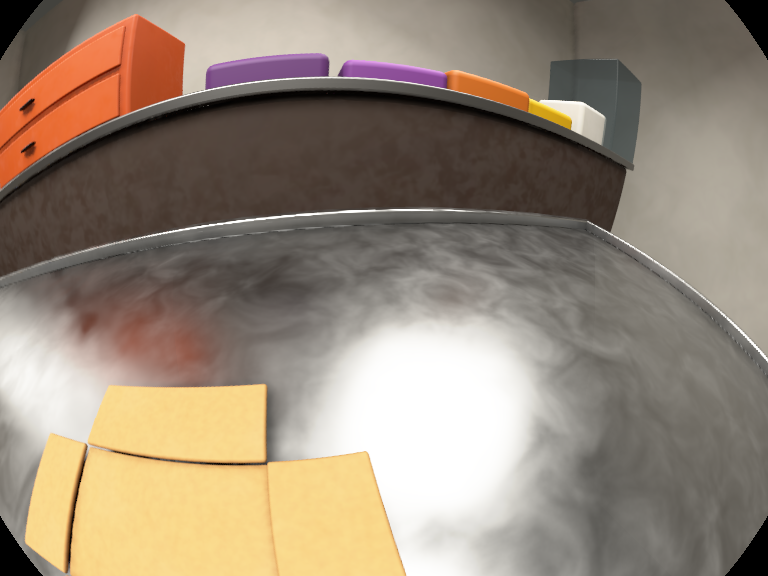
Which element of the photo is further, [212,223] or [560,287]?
[212,223]

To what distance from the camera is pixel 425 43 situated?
3.744 feet

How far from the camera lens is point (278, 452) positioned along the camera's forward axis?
0.379 ft

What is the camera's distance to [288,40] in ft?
3.180

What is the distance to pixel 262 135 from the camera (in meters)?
0.424

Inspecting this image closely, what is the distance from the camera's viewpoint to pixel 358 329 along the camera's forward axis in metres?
0.206

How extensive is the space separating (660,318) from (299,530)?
0.450m

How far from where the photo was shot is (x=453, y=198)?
60.3 cm

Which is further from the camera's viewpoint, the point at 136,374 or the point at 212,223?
the point at 212,223

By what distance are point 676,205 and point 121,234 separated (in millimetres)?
2560

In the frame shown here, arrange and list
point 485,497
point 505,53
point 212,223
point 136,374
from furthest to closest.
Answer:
point 505,53 → point 212,223 → point 136,374 → point 485,497

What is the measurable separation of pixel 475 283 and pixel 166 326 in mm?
309

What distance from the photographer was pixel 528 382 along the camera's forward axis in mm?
163

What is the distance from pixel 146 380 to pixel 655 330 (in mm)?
515

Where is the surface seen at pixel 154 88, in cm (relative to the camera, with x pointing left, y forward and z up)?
(63.3, 39.6, 55.0)

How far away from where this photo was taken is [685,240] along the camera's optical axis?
35.14 inches

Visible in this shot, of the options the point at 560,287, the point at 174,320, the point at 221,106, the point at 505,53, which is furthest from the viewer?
the point at 505,53

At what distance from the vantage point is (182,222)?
45.7 cm

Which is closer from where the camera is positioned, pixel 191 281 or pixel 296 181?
pixel 191 281

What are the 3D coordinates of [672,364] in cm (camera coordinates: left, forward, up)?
(-30.9, 15.9, -8.2)

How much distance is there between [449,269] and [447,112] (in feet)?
1.341

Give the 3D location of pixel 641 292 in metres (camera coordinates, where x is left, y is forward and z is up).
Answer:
(-0.410, 0.289, -0.007)

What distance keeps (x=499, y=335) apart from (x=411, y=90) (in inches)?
19.07
